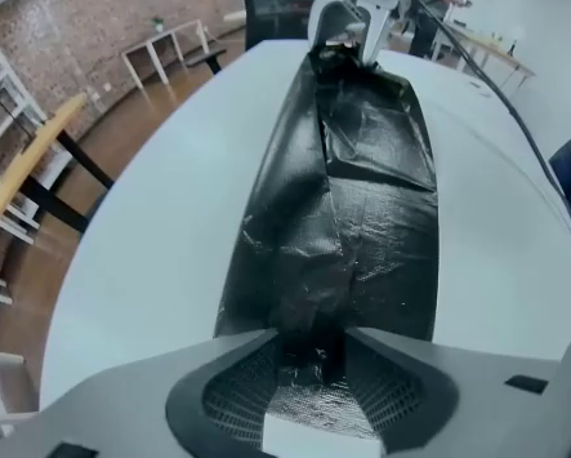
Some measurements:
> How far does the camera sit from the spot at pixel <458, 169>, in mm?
Approximately 159 mm.
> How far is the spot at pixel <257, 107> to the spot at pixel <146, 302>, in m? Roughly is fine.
About 0.25 m.
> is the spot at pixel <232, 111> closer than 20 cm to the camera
no
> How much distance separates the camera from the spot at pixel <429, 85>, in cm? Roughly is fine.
24 cm.
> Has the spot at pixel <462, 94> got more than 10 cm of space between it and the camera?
yes
